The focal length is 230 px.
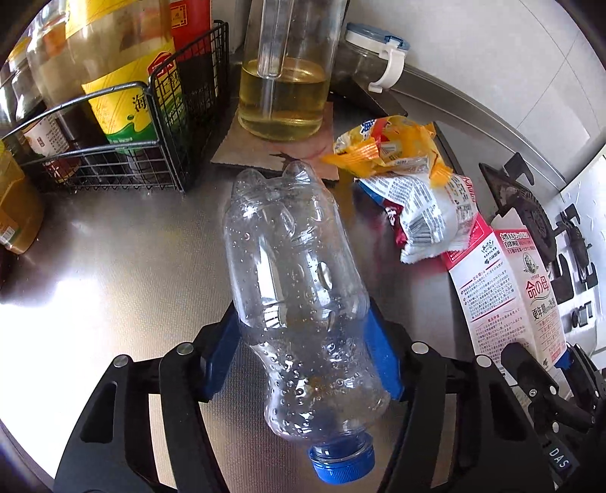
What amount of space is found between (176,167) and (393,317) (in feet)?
0.592

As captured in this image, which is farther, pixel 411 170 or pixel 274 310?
pixel 411 170

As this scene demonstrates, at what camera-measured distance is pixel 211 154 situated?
17.9 centimetres

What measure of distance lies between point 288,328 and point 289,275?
0.82 inches

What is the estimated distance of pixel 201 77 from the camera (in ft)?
0.467

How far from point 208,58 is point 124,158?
108 mm

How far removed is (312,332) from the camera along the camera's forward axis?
8.5 centimetres

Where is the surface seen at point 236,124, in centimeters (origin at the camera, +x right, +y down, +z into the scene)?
(-6.3, -11.3, 19.3)

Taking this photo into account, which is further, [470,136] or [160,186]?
[470,136]

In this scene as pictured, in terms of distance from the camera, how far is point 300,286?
89mm

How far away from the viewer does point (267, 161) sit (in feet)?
0.581

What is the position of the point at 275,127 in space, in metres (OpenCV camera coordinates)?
(-0.023, -0.099, 0.179)

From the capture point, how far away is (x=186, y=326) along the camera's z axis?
0.397 ft

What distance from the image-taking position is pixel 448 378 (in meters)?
0.060

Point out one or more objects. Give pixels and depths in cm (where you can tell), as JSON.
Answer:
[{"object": "oil jar", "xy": [284, 91], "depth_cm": 15.0}, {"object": "white wrapper", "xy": [428, 216], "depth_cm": 13.2}, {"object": "crushed clear plastic bottle", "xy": [299, 266]}, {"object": "yellow snack wrapper", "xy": [390, 148], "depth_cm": 13.7}, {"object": "wire rack", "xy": [125, 152]}]

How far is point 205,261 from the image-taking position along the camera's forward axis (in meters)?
0.141

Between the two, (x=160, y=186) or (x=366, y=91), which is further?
(x=366, y=91)

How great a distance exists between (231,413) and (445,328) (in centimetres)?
16.0
